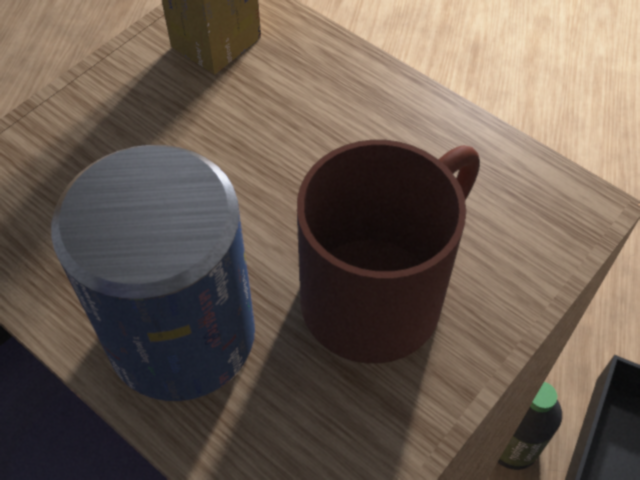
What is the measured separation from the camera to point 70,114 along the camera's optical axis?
495mm

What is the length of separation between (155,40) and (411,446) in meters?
0.307

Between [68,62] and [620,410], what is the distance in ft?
3.292

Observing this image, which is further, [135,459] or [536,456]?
[536,456]

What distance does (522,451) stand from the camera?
94.1 cm

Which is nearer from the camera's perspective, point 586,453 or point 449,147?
point 449,147

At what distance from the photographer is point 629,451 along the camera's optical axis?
100.6 centimetres

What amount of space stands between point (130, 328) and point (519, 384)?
228 millimetres

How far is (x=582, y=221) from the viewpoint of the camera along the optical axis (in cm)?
45.4

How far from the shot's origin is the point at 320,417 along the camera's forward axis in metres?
0.392

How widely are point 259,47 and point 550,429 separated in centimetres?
58.0

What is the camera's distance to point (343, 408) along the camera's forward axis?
1.294ft

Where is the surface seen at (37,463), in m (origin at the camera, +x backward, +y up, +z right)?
(-0.525, -0.143, -0.181)

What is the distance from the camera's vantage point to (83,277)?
1.013ft

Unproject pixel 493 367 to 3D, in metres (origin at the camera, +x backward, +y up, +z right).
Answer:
(-0.406, -0.063, 0.086)

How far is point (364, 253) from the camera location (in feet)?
1.435

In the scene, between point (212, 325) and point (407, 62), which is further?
point (407, 62)
